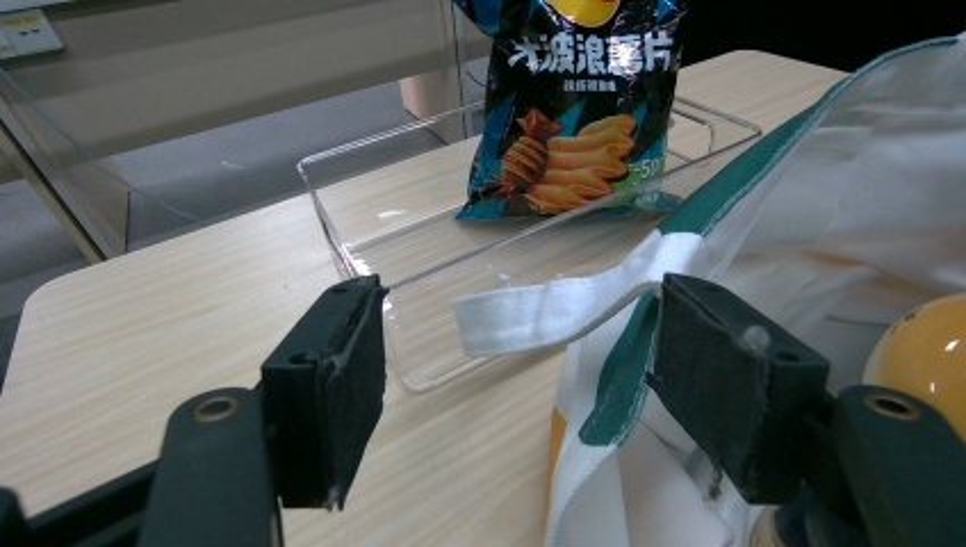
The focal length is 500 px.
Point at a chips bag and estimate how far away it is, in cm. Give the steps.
Position in the image: (584, 55)
Edge pixels: (486, 109), (668, 109)
Span in pixels = 668 - 486 = 182 px
Actual span ≈ 11.5 cm
Distance from the camera = focal length * actual span / span in pixels = 500 * 11.5 / 182 = 31.6 cm
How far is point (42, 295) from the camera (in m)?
0.36
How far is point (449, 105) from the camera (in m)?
1.73
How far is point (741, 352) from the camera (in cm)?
7.2
